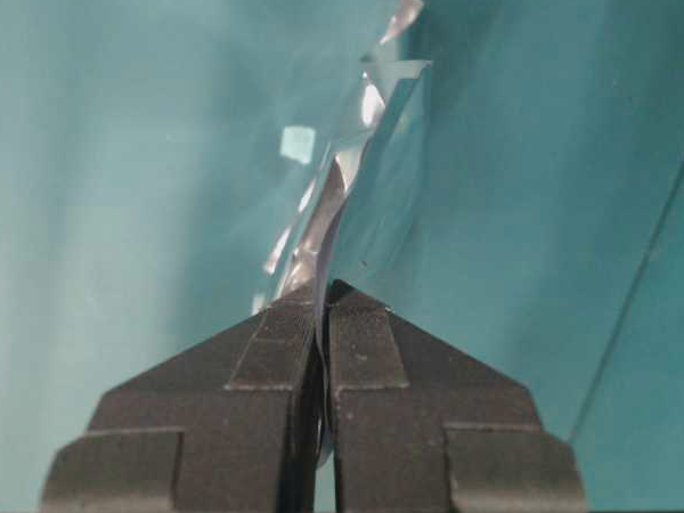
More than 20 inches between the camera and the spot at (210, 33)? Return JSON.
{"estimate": false}
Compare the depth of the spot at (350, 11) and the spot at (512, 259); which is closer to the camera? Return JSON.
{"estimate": "spot at (350, 11)"}
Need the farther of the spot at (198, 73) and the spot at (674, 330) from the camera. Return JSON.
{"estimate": "spot at (674, 330)"}
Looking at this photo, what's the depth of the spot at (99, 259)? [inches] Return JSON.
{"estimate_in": 11}
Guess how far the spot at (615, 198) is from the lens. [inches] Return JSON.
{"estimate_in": 12}
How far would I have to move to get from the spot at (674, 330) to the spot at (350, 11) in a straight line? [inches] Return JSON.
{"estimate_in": 8}
